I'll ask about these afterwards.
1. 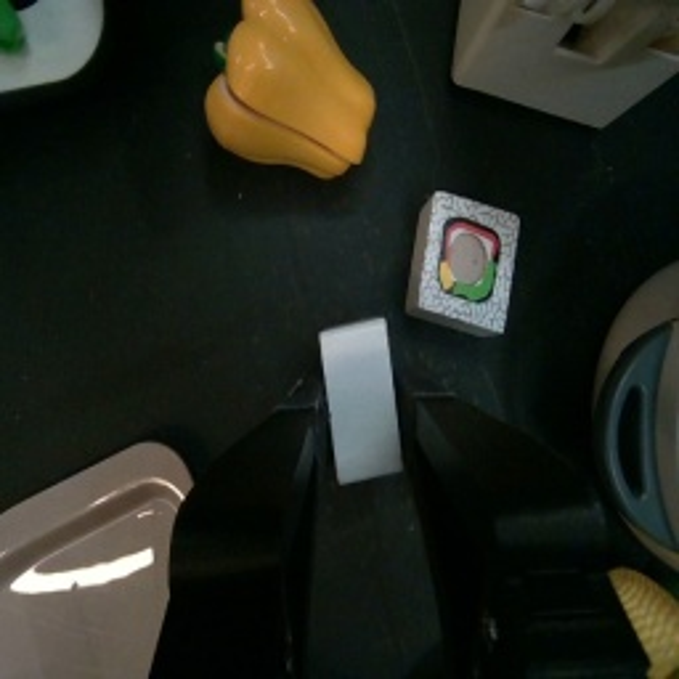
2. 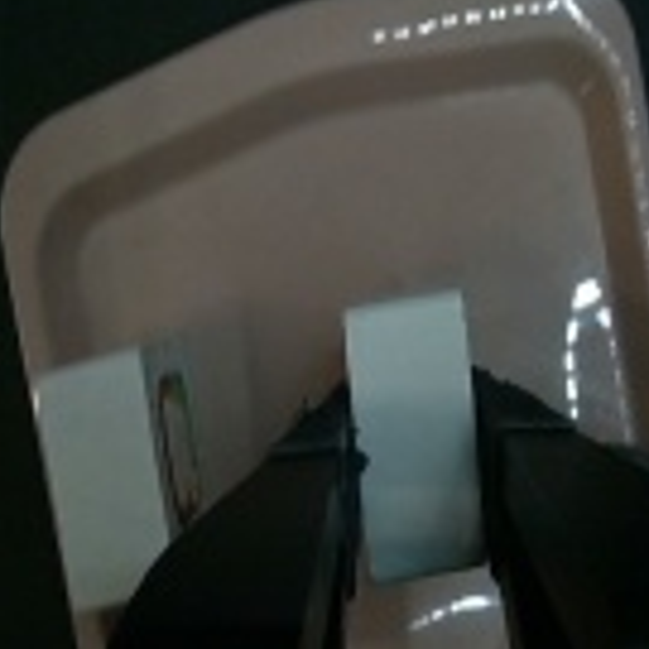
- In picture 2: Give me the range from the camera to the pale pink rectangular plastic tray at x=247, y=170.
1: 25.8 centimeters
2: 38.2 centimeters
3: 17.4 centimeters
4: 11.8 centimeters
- 3
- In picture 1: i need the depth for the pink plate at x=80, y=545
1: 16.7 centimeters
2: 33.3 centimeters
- 1
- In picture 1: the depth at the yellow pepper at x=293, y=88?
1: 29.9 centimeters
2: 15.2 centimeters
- 2
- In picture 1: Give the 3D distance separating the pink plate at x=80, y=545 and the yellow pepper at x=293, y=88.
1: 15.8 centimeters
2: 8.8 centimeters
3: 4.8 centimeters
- 1
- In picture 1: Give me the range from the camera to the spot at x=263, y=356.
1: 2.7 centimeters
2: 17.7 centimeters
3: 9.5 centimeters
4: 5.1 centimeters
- 2
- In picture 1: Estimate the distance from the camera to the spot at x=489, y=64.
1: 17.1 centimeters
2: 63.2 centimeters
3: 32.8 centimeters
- 1
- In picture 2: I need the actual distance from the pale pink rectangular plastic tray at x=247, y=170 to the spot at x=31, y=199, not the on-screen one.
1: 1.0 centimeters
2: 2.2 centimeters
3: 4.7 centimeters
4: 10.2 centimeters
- 3
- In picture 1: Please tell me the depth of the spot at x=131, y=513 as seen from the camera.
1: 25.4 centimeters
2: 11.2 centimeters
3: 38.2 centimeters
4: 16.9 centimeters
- 4
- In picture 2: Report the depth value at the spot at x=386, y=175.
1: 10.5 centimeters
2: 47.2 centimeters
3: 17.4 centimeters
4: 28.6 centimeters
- 3
